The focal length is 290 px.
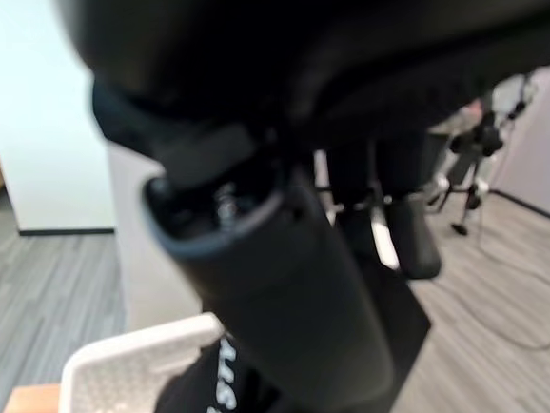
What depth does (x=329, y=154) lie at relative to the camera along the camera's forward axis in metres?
0.120

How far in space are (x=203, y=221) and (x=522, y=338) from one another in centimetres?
180.2

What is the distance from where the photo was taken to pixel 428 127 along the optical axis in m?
0.066

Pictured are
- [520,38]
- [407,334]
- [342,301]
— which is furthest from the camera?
[407,334]

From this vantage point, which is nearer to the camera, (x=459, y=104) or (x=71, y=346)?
(x=459, y=104)

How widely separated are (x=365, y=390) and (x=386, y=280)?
0.036m

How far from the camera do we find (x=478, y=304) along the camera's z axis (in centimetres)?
146.3

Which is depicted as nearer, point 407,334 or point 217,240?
point 217,240

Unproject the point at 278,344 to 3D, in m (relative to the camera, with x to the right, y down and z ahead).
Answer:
(0.001, 0.037, 0.076)

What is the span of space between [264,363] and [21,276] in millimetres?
1676

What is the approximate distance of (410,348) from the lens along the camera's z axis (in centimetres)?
10.1

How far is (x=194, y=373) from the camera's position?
0.140 metres

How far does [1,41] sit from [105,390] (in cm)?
158.5

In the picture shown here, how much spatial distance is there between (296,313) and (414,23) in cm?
6.4

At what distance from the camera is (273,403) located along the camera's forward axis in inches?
4.28

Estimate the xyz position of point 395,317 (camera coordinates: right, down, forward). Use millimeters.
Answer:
(42, 38, 99)

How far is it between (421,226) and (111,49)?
0.115 meters

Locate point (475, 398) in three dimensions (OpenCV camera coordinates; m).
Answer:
(0.688, 0.659, 0.977)

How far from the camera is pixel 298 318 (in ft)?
0.241

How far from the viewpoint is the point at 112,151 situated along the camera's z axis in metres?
0.274

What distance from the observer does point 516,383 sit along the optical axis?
1.073 meters

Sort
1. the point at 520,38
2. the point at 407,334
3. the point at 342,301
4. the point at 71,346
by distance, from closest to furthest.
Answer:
1. the point at 520,38
2. the point at 342,301
3. the point at 407,334
4. the point at 71,346

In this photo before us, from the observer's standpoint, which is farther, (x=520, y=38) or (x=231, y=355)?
(x=231, y=355)
